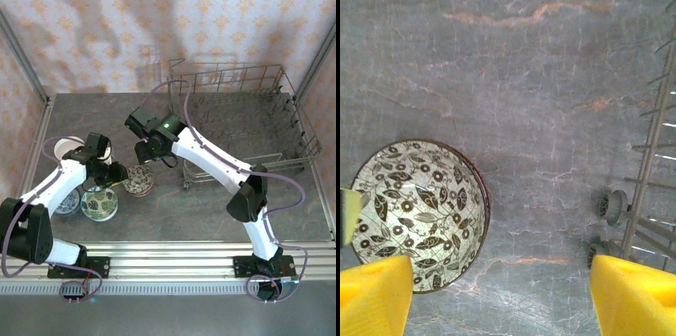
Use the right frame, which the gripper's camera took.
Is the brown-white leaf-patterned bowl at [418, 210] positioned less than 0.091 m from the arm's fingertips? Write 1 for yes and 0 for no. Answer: 0
